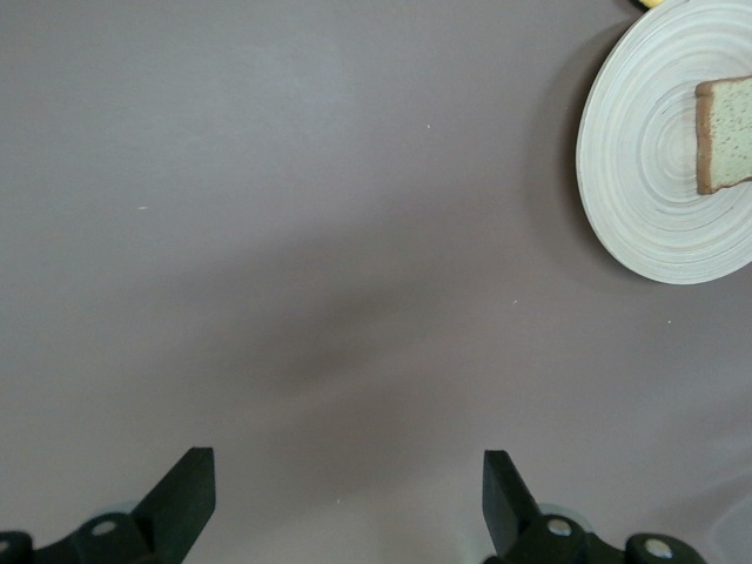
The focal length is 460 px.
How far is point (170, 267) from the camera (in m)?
0.429
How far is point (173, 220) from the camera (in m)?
0.420
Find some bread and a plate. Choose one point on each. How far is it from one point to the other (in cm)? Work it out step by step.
Bread: at (723, 118), depth ~ 46.6 cm
Plate: at (640, 154), depth ~ 47.5 cm
Gap across the image ~ 8.7 cm
Depth gap = 47.5 - 46.6 = 0.9 cm
Straight-line distance = sqrt(gap across the image**2 + depth gap**2) = sqrt(8.7**2 + 0.9**2) = 8.7 cm
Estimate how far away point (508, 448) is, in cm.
55.6
